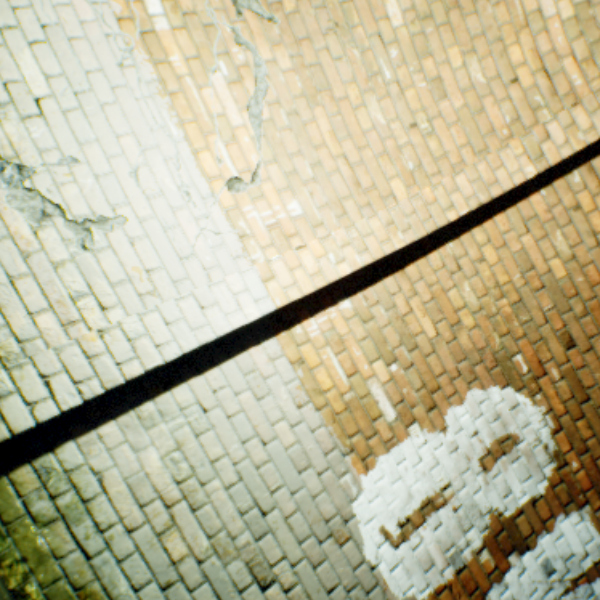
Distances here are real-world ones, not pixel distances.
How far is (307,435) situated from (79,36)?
2427 millimetres

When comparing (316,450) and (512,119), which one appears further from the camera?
(512,119)

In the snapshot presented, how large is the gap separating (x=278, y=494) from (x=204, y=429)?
534 millimetres

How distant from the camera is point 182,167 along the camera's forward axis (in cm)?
308

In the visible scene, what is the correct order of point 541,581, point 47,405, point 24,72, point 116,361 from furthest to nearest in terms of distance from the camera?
point 541,581
point 24,72
point 116,361
point 47,405

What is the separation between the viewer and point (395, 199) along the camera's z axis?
3472 mm

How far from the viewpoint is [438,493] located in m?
3.11

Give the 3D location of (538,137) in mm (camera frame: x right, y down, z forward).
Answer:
(1548, -1055, 3167)

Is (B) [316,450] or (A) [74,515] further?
(B) [316,450]

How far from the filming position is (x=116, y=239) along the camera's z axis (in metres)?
2.85

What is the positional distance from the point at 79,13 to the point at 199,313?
5.51 ft

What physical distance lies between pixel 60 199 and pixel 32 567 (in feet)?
5.54

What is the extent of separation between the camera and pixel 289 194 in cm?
330

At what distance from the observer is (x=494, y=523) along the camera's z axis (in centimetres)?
316

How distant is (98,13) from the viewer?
118 inches

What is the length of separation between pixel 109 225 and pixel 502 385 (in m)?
2.60

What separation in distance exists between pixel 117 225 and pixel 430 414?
213 centimetres

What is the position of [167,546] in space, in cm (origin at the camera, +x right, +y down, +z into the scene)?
(-61, 118, 253)

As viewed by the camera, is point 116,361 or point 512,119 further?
point 512,119

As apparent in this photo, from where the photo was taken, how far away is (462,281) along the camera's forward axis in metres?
3.44

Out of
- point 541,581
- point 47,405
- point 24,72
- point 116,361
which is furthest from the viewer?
point 541,581

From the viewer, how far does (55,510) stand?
7.97ft

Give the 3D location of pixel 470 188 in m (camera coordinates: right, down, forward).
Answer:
(1.13, -0.73, 3.27)
